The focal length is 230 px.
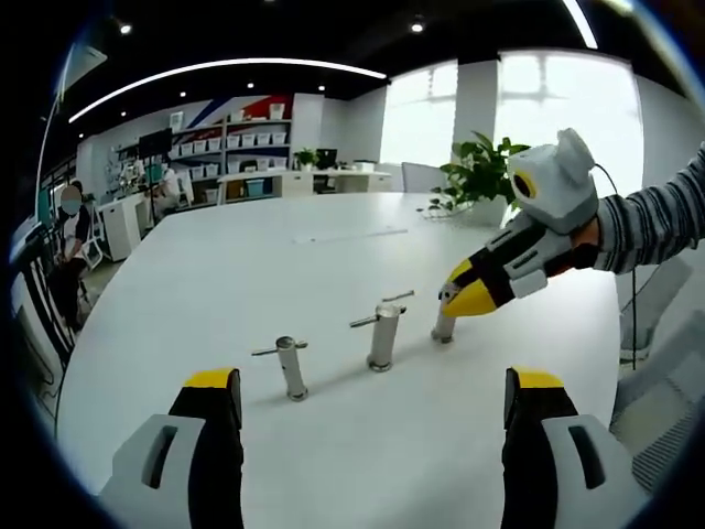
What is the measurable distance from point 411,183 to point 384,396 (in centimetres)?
139.2

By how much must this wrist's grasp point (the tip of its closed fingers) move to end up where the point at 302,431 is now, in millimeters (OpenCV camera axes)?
(-52, 63, 24)

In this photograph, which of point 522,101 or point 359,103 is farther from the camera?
point 359,103

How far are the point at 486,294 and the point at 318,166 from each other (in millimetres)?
3719

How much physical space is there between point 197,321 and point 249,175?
3.147 meters

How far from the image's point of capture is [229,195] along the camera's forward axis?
389.2cm

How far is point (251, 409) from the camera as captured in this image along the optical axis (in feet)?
0.485

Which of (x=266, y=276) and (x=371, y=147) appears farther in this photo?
(x=371, y=147)

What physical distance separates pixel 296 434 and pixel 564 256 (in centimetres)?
25.1

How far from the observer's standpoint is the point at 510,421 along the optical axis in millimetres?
66

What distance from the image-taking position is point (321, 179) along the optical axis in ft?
12.597

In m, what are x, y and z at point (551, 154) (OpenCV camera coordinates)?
(0.141, -0.087, 0.119)

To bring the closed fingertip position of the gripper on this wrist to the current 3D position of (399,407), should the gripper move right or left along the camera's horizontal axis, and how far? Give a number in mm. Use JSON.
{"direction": "right", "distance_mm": 24}

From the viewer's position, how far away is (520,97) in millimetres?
1655

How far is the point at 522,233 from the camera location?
0.183 metres

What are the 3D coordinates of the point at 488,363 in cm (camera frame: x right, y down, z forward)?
(13.1, 10.0, 21.1)

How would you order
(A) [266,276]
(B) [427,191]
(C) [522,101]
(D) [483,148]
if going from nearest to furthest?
(A) [266,276] < (D) [483,148] < (B) [427,191] < (C) [522,101]

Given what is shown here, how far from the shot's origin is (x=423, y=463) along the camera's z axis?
120 millimetres

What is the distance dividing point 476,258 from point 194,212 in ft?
3.230

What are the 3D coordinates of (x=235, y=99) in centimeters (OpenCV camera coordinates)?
(-296.5, -383.2, 358.8)

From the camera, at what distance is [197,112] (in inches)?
129.00

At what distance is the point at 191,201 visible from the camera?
3116mm

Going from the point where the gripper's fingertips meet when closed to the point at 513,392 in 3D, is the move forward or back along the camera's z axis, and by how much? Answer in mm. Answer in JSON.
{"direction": "back", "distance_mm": 42}

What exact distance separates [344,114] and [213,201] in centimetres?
370.7

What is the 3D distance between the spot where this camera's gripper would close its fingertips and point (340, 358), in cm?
10.6

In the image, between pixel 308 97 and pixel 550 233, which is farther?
pixel 308 97

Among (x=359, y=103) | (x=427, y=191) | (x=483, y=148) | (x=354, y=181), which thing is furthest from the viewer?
(x=359, y=103)
